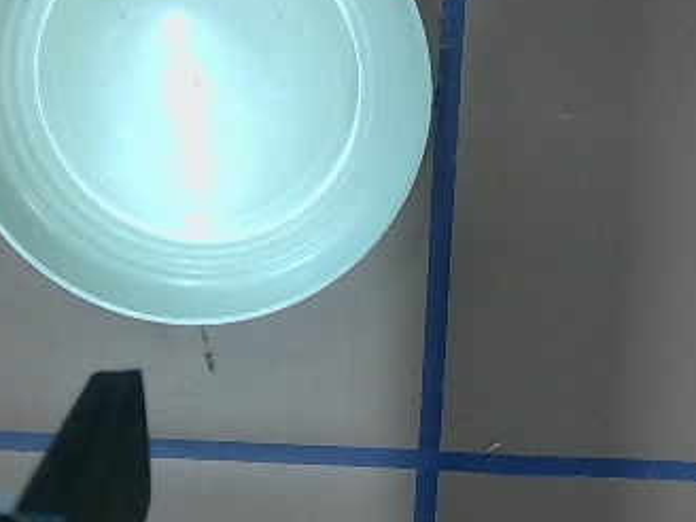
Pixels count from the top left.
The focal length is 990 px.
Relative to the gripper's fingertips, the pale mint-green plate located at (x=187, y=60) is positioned 9.4 cm to the left, 2.3 cm up and 26.3 cm forward.
